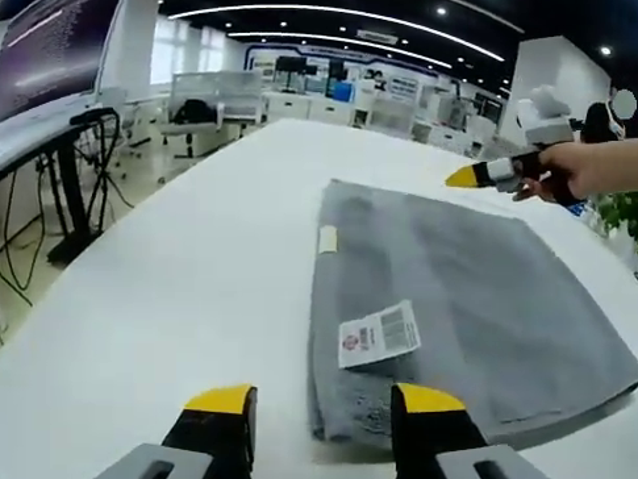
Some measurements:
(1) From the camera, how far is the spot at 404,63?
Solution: 5.14 m
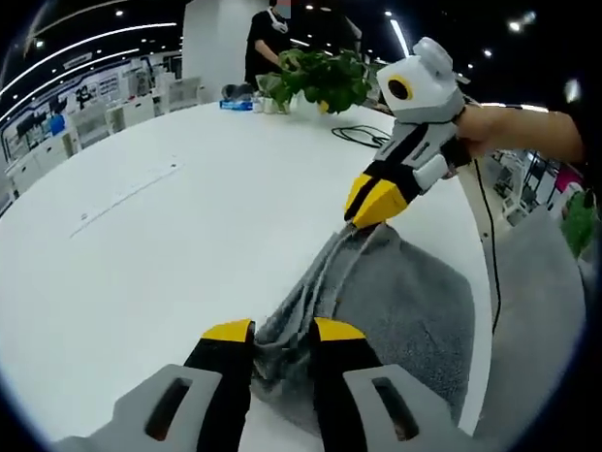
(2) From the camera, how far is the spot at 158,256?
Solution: 0.18 m
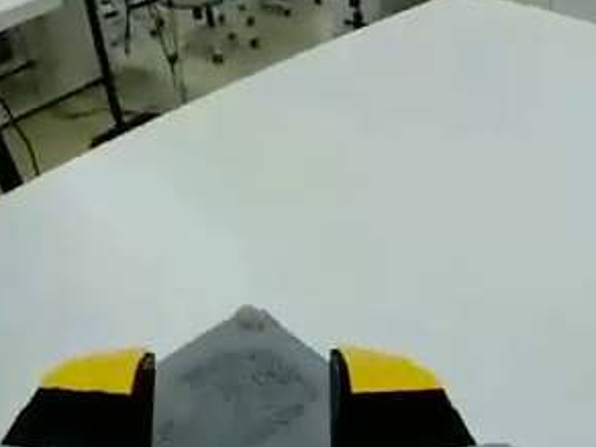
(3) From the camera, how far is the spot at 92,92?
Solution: 2.44 m
